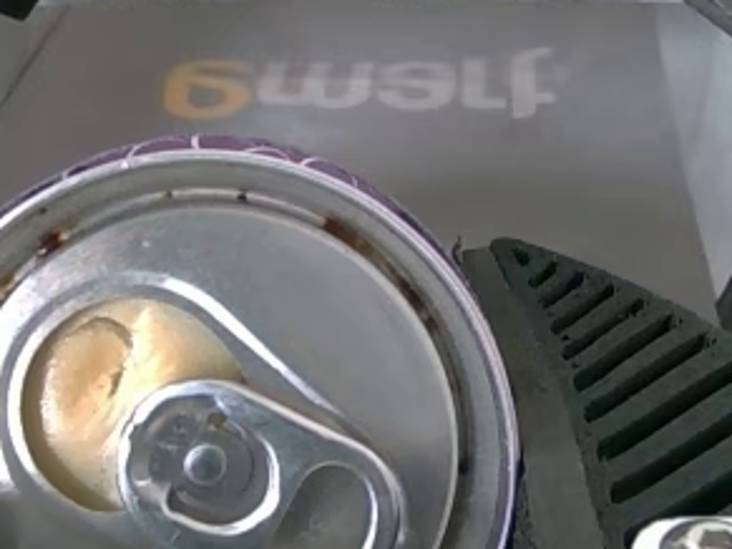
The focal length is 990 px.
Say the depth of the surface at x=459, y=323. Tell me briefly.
The surface at x=459, y=323 sits 9.1 centimeters from the camera.
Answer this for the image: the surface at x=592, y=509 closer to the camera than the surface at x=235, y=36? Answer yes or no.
yes
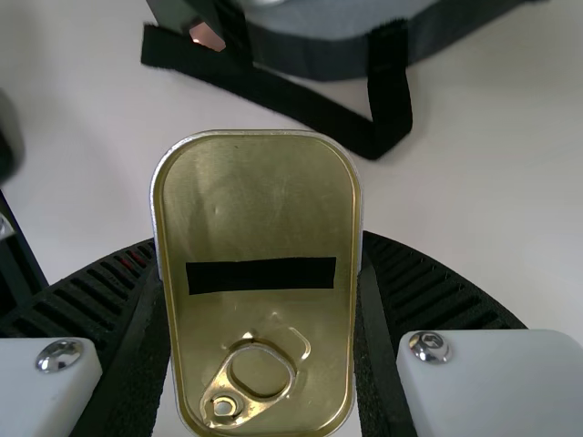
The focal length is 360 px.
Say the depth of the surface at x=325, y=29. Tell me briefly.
The surface at x=325, y=29 sits 23.5 centimeters from the camera.
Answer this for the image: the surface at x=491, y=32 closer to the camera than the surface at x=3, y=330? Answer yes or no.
no
